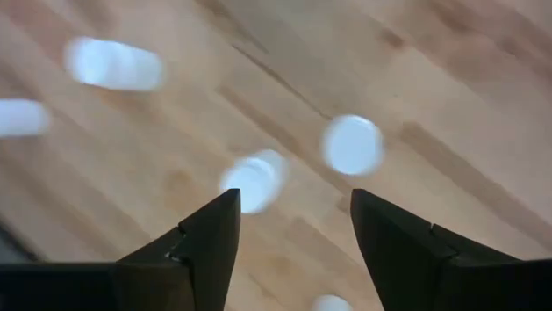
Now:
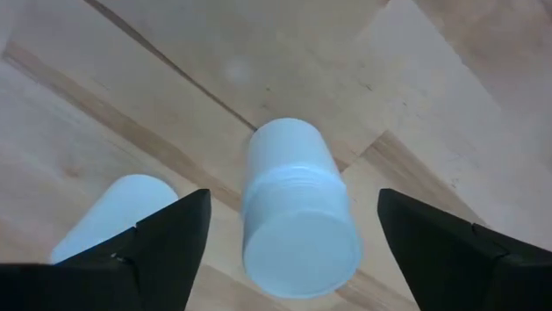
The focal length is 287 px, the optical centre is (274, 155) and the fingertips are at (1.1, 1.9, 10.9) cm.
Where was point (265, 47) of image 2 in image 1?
[336, 76]
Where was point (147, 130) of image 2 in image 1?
[273, 122]
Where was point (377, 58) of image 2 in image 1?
[397, 80]
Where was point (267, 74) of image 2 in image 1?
[337, 90]
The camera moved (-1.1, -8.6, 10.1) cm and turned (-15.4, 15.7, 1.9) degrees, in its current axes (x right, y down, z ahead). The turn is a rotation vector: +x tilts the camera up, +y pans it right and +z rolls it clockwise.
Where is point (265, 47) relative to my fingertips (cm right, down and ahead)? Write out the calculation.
Same point in image 1: (336, 76)
Lens distortion: small
Without the rotation = (336, 76) rotated by (15.4, -15.7, -1.9) degrees = (254, -15)
Disparity in y = -15 − 47 = -62 px
Pixels from centre = -15 − 155 = -170 px
Depth = (focal length × move down − pixels from centre × move ahead) ÷ disparity = (287 × (-8.6) − (-170) × 10.1) ÷ (-62) = (-2468.2 − (-1717)) ÷ (-62) = -751.2 ÷ (-62) = 12.1 cm
Right of the camera = (x − centre x) × depth ÷ focal length = (265 − 274) × 12.1 ÷ 287 = -0.4 cm
Down from the camera = (y − centre y) × depth ÷ focal length = (47 − 155) × 12.1 ÷ 287 = -4.6 cm
Offset = (right, down, depth) − fingertips = (-0.4, -4.6, 12.1) − (1.1, 1.9, 10.9) = (-1.5, -6.5, 1.2) cm
Would closing now pinch that exact spot? no
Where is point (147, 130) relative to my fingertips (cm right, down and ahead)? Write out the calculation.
Same point in image 1: (273, 122)
Lens distortion: small
Without the rotation = (273, 122) rotated by (15.4, -15.7, -1.9) degrees = (186, 37)
Disparity in y = 37 − 130 = -93 px
Pixels from centre = 37 − 155 = -118 px
Depth = (focal length × move down − pixels from centre × move ahead) ÷ disparity = (287 × (-8.6) − (-118) × 10.1) ÷ (-93) = (-2468.2 − (-1191.8)) ÷ (-93) = -1276.4 ÷ (-93) = 13.7 cm
Right of the camera = (x − centre x) × depth ÷ focal length = (147 − 274) × 13.7 ÷ 287 = -6.1 cm
Down from the camera = (y − centre y) × depth ÷ focal length = (130 − 155) × 13.7 ÷ 287 = -1.2 cm
Offset = (right, down, depth) − fingertips = (-6.1, -1.2, 13.7) − (1.1, 1.9, 10.9) = (-7.2, -3.1, 2.8) cm
Would closing now pinch that exact spot? no
